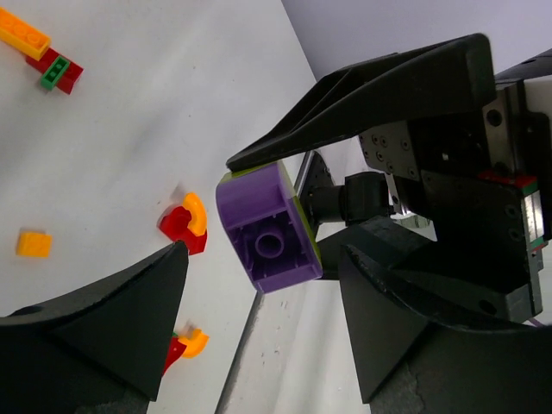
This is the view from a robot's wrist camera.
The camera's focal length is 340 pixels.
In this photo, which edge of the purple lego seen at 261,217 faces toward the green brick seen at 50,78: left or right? left
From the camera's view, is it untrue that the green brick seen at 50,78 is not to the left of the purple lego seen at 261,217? yes
